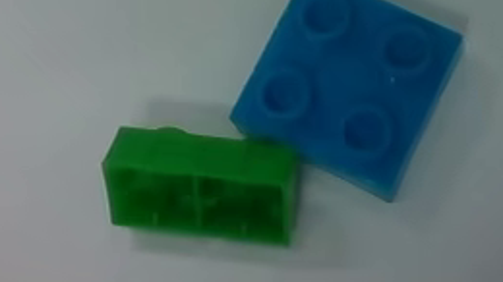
the blue block near (353, 70), width
Answer in centimetres.
3.0
From where this photo was taken, how far away is the blue block near (353, 70) in centimetres?
20.0
